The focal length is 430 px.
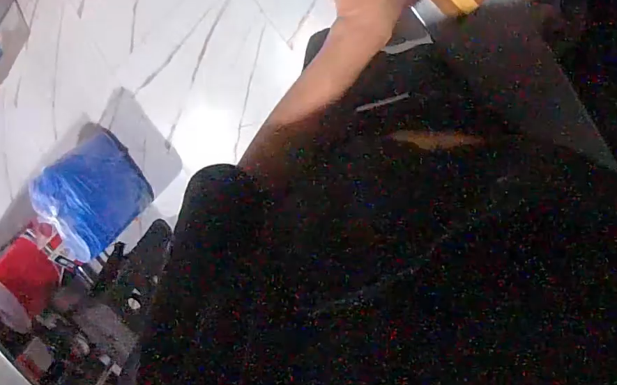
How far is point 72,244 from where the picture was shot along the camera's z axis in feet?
4.274

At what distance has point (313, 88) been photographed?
0.364m

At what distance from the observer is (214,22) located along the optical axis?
4.270 ft

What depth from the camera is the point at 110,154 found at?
5.042 feet

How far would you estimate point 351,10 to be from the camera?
347 millimetres

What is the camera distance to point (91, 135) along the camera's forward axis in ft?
5.024

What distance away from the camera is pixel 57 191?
4.170ft
